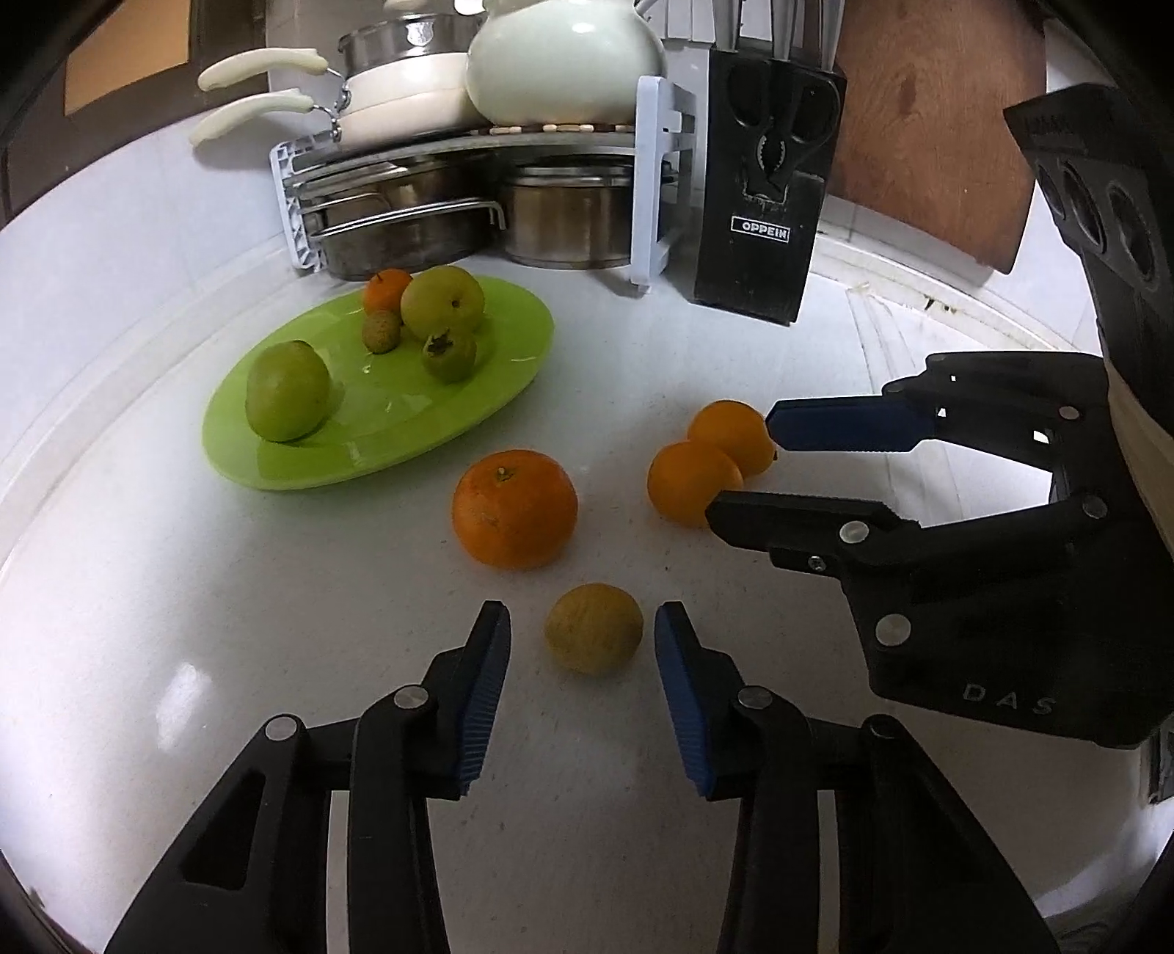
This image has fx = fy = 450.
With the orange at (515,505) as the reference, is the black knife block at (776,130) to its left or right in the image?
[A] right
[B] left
[A] right
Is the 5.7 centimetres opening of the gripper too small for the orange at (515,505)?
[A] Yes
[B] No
[B] No
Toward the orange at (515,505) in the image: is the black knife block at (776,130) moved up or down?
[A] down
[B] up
[A] down
